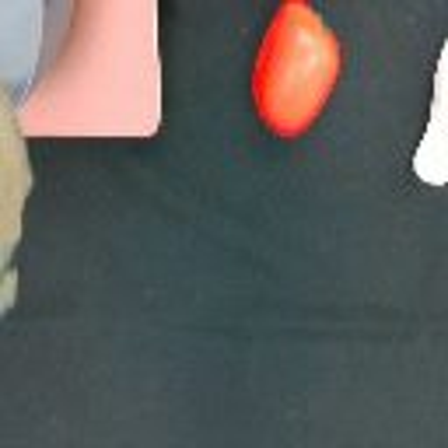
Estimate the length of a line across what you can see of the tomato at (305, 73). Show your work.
True span ≈ 5.2 cm
Edges: (261, 55), (335, 85)
Span in the image = √((335 − 261)² + (85 − 55)²) = 80 px
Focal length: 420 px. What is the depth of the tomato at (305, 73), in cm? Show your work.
Distance = focal length × true span / span in the image = 420 × 5.2 / 80 = 27.3 cm
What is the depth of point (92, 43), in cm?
27.3
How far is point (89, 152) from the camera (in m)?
0.329
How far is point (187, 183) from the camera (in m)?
0.337
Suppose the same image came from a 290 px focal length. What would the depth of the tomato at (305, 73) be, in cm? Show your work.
Distance = focal length × true span / span in the image = 290 × 5.2 / 80 = 18.9 cm
